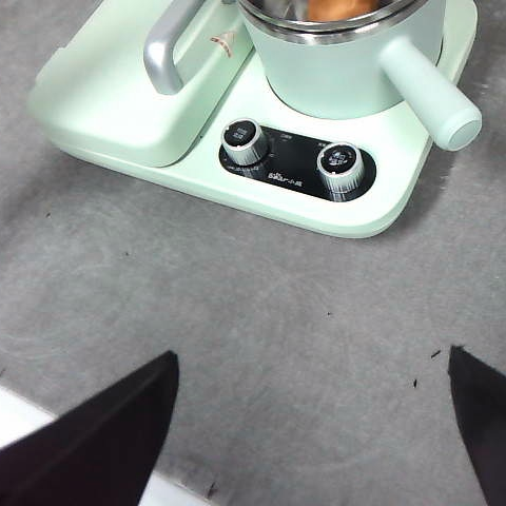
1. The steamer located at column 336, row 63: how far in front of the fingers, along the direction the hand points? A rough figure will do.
26 centimeters.
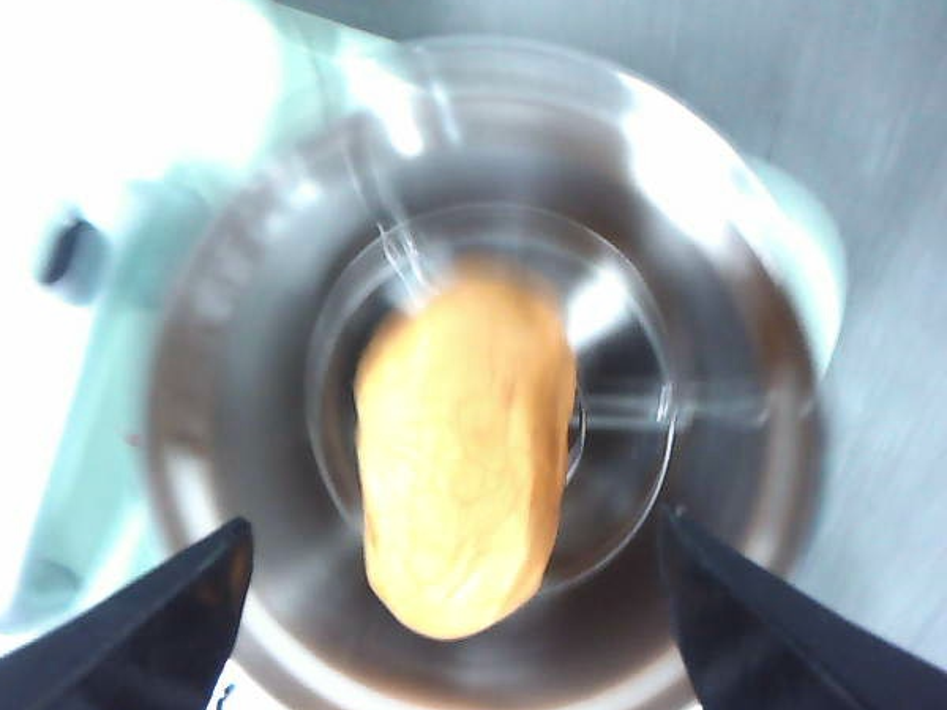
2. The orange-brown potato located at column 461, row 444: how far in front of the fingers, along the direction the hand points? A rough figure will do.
5 centimeters.
